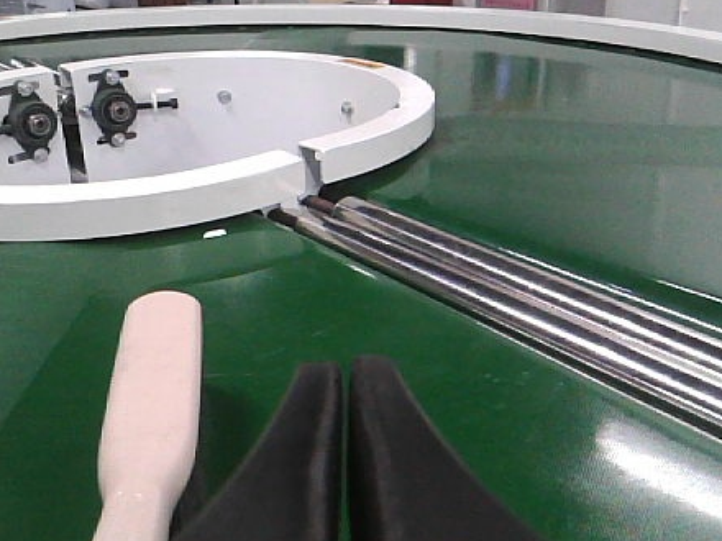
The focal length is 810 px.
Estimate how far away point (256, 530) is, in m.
0.074
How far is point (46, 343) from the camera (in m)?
0.490
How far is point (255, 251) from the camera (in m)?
0.606
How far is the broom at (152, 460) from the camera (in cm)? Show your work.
Actual size ~ 3.8 cm
Endpoints: (98, 451), (192, 468)
Size in the image = sqrt((192 - 98)**2 + (468 - 451)**2) = 96 px
Distance from the camera = focal length * actual size / size in the image = 810 * 3.8 / 96 = 32.1 cm
